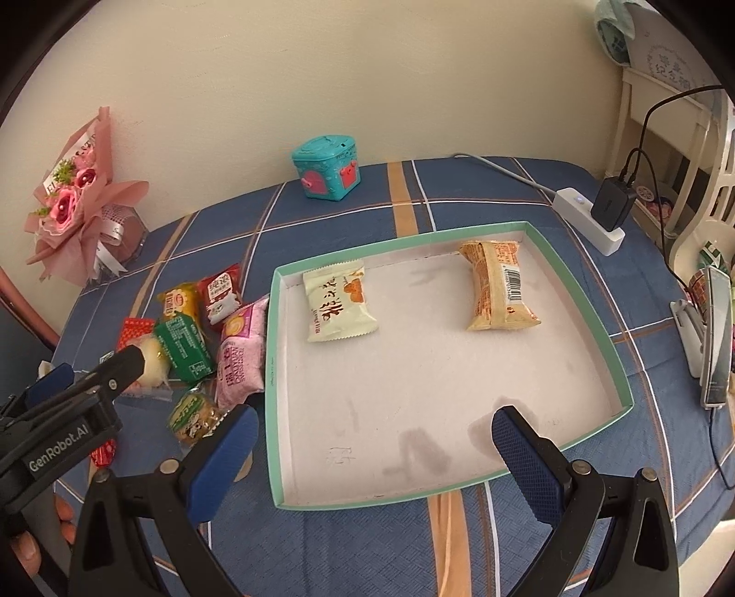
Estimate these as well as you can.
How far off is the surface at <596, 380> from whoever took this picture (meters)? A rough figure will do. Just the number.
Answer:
0.20
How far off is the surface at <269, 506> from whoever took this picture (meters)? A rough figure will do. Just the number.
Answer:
0.19
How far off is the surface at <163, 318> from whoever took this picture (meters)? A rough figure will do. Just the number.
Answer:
0.25
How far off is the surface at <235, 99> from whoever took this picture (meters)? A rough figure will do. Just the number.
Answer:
0.33
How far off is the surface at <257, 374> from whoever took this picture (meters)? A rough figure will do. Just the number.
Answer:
0.22
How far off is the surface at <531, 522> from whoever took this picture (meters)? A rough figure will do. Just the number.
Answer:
0.15
